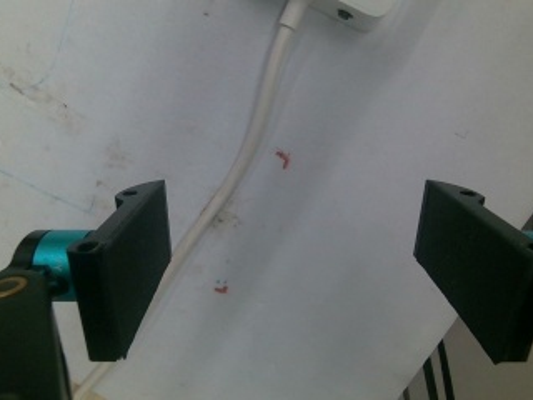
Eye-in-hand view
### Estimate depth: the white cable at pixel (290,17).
181 millimeters

